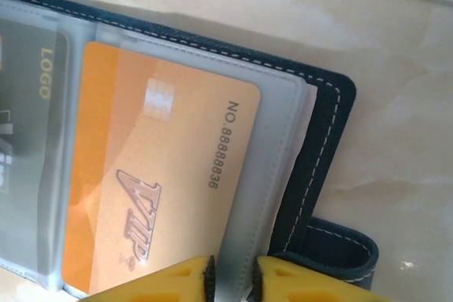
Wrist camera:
> If this photo were printed on thin paper and held up to a light, would the orange card at pixel column 161, row 181 look to the left or right of the sleeve at pixel column 272, row 157 when seen from the back?
right
> If the sleeve at pixel column 272, row 157 started tipping sideways toward the orange card at pixel column 161, row 181, which side of the sleeve at pixel column 272, row 157, left or right as the camera sees it, would need a brace?
left
